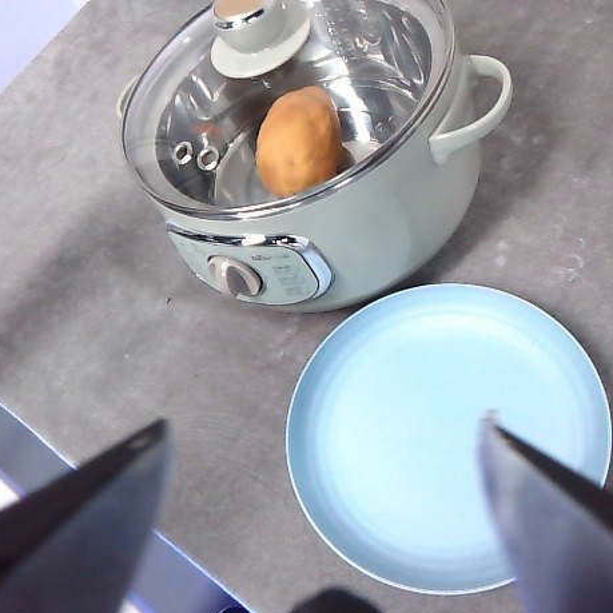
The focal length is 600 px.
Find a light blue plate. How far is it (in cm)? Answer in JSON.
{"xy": [449, 436], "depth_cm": 39.2}
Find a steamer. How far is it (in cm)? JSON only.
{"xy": [342, 214], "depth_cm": 36.7}
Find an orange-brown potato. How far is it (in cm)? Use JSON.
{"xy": [299, 142], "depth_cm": 43.0}
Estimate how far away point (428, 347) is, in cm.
42.6
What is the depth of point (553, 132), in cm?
48.9
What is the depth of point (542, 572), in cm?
10.3
